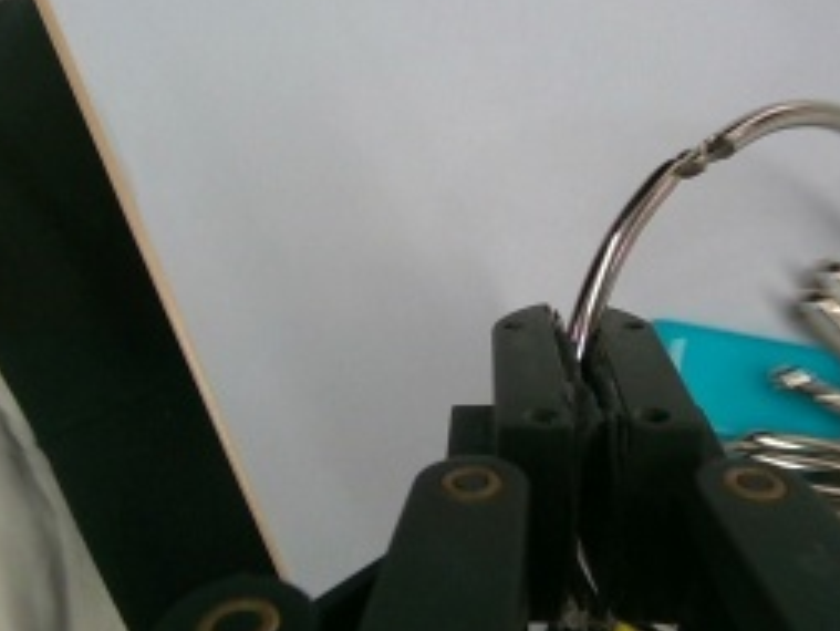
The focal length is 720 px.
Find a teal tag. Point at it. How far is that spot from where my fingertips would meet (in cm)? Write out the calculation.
Where the fingertips would meet: at (563, 367), depth ≈ 11.2 cm
Teal tag: at (708, 376), depth ≈ 14.5 cm
Ahead = object depth - fingertip depth = 14.5 - 11.2 = 3.3 cm
Right of the fingertips ≈ 3.2 cm
Down from the fingertips ≈ 0.4 cm
Straight-line distance = √(ahead² + right² + down²) = √(3.3² + 3.2² + 0.4²) = 4.6 cm
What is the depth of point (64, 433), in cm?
26.8
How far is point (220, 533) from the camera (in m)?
0.255
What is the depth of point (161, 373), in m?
0.264
